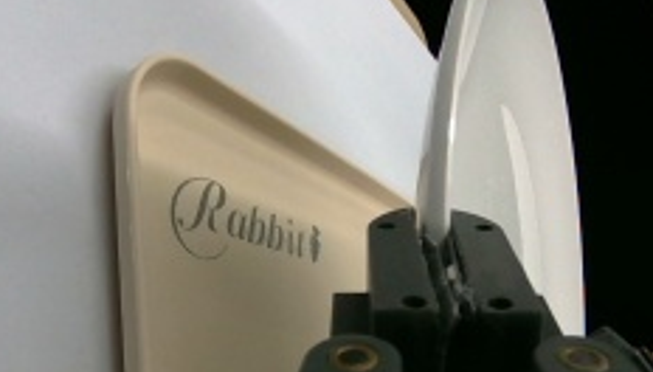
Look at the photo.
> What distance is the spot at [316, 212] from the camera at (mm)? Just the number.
316
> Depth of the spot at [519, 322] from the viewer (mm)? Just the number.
80
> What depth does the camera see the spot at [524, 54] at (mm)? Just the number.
228
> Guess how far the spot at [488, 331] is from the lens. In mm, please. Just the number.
80
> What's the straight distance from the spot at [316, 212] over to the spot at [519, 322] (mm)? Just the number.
238
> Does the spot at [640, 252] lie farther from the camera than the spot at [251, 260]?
Yes
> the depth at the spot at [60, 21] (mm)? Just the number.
197
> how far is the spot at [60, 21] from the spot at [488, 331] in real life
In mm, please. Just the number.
170
